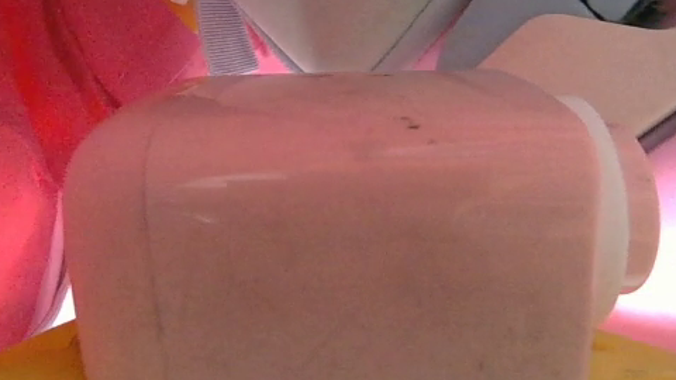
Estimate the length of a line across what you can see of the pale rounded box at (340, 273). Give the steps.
Physical size ≈ 7.5 cm
Edges: (71, 273), (648, 273)
Apparent size = 648 - 71 = 577 px
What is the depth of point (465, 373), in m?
0.062
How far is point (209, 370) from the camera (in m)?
0.062
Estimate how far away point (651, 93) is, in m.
0.111
